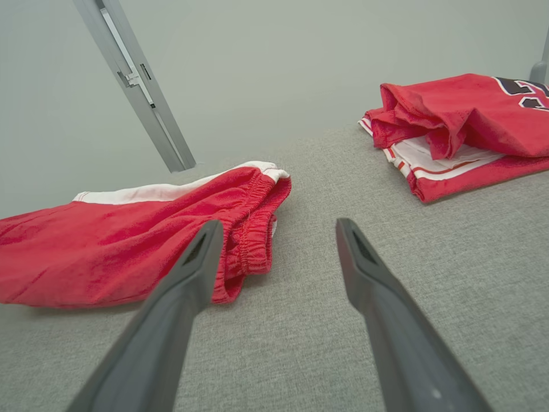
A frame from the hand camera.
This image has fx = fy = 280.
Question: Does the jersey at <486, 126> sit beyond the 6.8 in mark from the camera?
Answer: Yep.

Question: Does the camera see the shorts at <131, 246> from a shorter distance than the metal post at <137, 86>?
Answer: Yep.

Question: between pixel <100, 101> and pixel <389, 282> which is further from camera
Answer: Pixel <100, 101>.

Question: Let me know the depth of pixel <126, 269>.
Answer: 8.6 in.

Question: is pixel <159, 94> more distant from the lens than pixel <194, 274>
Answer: Yep.

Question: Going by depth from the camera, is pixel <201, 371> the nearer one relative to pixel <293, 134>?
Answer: Yep.

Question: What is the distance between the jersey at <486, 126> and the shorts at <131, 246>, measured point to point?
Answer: 11.5 in.

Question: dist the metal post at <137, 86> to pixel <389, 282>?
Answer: 28.5 in.

